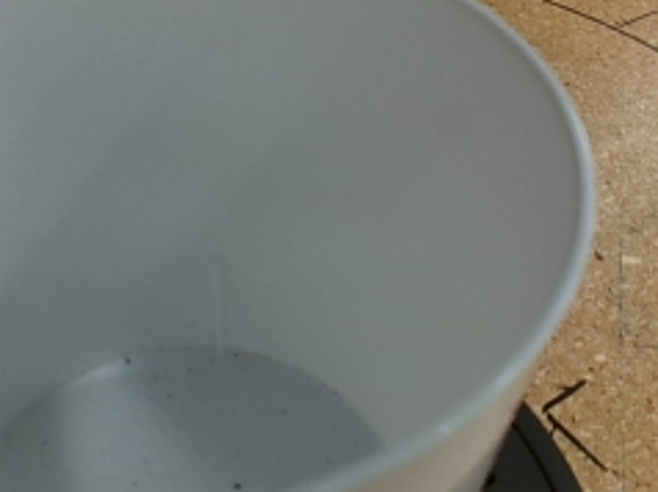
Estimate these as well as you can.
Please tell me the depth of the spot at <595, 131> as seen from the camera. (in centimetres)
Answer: 26.3 centimetres
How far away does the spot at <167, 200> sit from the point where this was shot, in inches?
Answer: 4.6 inches
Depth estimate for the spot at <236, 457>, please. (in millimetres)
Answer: 128 millimetres
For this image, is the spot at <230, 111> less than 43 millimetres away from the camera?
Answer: No
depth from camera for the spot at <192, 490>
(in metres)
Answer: 0.124 metres
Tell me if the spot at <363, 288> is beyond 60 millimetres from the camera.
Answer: Yes
